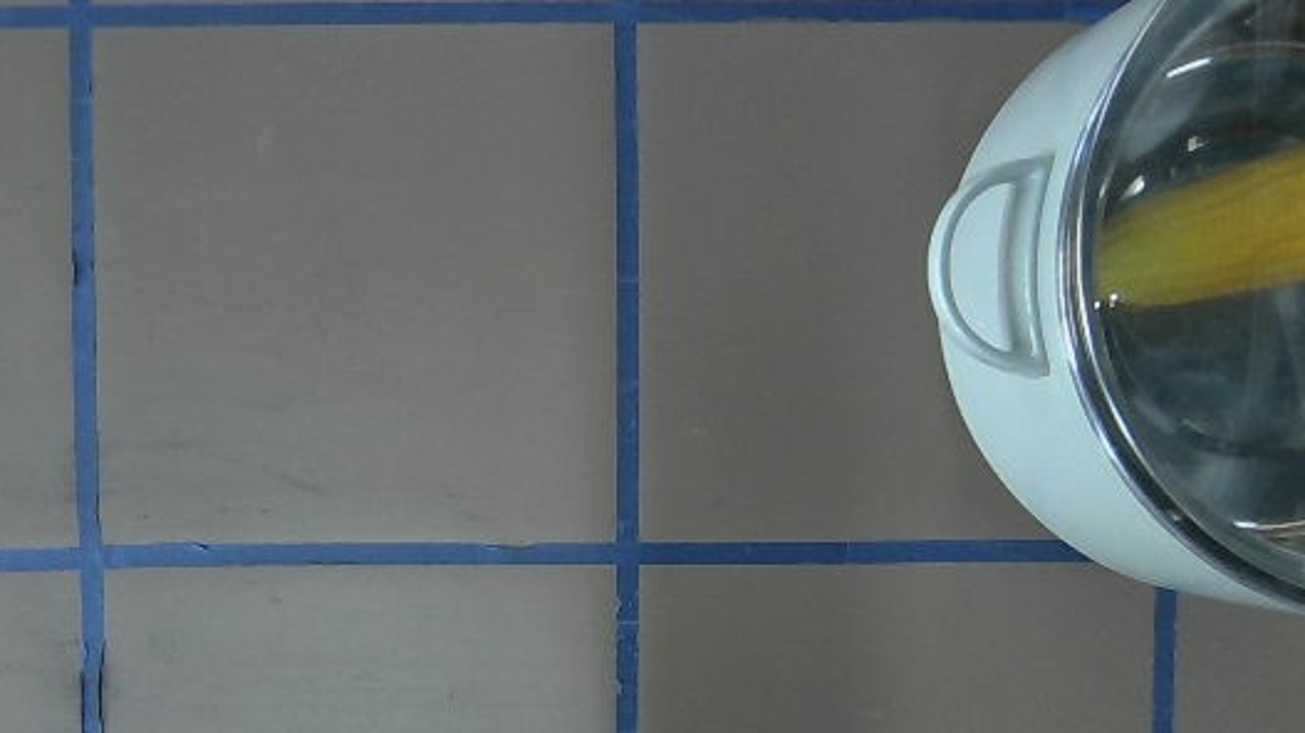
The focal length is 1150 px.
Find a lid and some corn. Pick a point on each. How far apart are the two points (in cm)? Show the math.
Lid: at (1207, 246), depth ≈ 41.8 cm
Corn: at (1261, 226), depth ≈ 41.6 cm
Offset in the image plane ≈ 2.0 cm
Depth offset = 41.8 - 41.6 = 0.2 cm
Total distance = √(offset in the image plane² + depth offset²) = √(2.0² + 0.2²) = 2.0 cm
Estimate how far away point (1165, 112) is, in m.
0.433
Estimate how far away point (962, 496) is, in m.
0.507
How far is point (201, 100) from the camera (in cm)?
50.1
